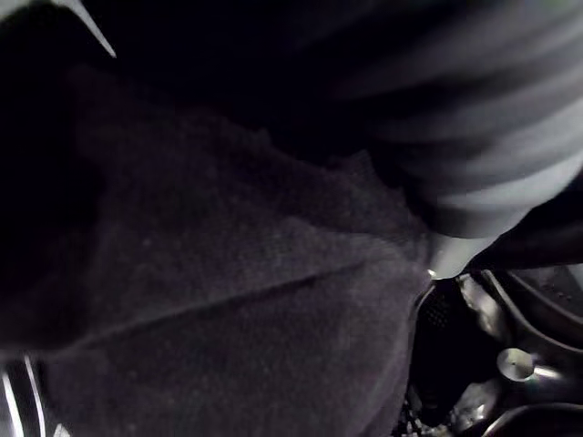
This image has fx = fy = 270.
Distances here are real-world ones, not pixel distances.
Operator: How far is the point at <264, 242> to the point at <366, 81>? Tell me briefly.
Robot: 4.5 centimetres
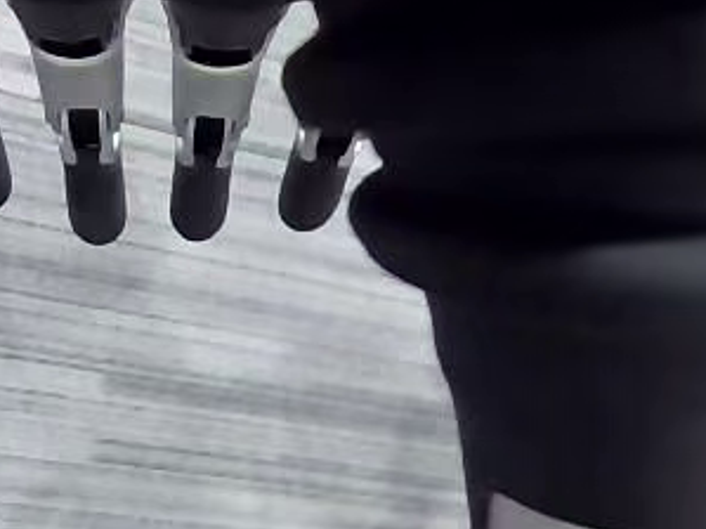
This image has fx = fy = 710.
Operator: How far is the point at <378, 126> to the point at <327, 482>? Tell me briefly.
Robot: 56.4 centimetres
